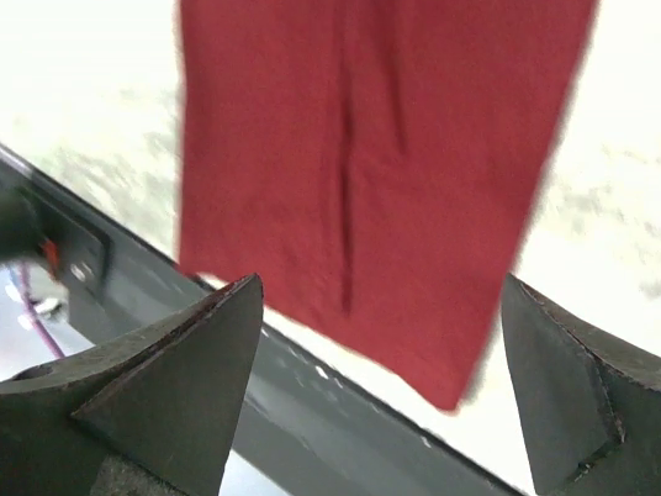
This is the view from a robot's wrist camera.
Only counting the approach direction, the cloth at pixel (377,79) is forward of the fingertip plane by 13.2 centimetres.
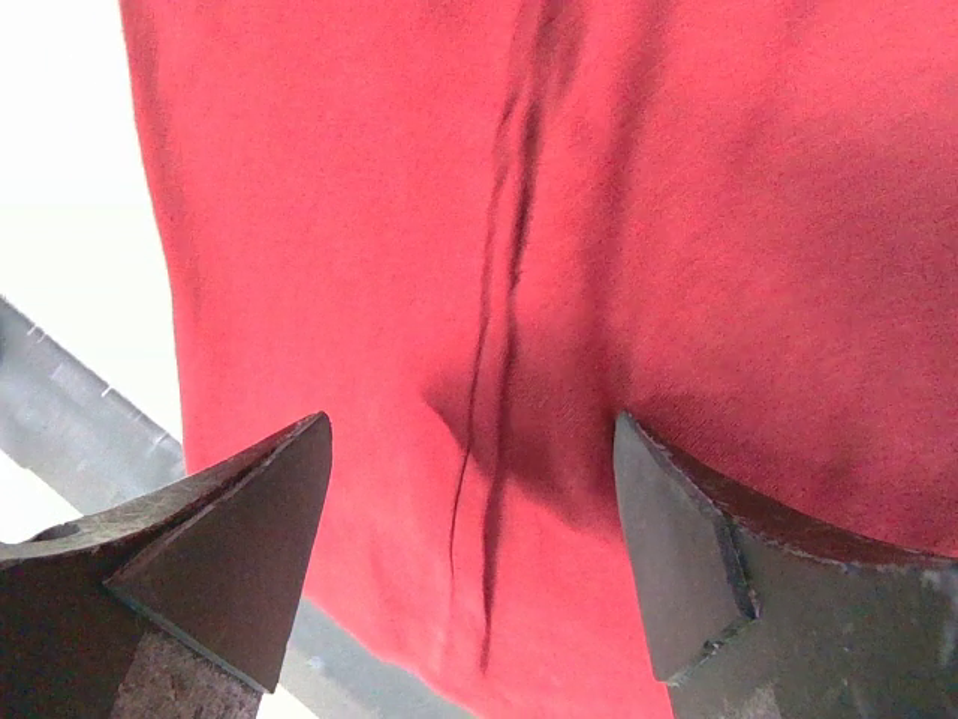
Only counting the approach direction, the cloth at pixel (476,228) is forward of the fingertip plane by 3.1 centimetres.
